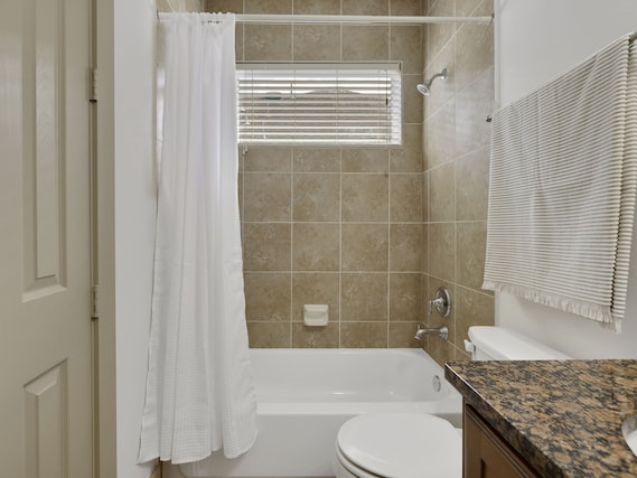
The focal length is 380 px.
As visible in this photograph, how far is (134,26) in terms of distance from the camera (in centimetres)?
125

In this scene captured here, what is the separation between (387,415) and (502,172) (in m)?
0.97

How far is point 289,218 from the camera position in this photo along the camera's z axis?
7.86 ft

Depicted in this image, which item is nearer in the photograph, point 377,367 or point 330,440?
point 330,440

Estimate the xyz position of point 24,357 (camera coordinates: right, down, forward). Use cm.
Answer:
(-61, 25, 77)

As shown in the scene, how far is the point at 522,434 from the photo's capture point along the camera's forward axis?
0.45 m

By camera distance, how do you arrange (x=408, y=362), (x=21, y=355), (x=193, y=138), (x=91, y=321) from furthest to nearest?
1. (x=408, y=362)
2. (x=193, y=138)
3. (x=91, y=321)
4. (x=21, y=355)

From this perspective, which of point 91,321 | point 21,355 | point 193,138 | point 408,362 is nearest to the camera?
point 21,355

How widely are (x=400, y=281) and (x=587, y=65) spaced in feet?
5.40

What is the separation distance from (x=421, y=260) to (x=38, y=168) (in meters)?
2.09

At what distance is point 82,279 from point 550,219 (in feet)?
4.35

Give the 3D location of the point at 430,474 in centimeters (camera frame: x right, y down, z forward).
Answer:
(32, 67, 110)

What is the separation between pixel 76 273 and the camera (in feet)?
3.19

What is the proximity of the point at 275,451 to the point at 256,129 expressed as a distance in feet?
5.94

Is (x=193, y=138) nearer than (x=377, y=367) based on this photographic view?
Yes

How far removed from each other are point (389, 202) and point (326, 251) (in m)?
0.51

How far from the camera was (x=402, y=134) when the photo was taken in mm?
2442

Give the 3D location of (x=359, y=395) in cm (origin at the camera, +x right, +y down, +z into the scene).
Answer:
(26, 97, 237)

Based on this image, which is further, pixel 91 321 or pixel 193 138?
pixel 193 138

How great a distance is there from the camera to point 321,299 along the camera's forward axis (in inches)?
95.3

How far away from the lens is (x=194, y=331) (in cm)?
143

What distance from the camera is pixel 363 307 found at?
244 cm

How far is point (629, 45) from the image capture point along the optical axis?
869mm
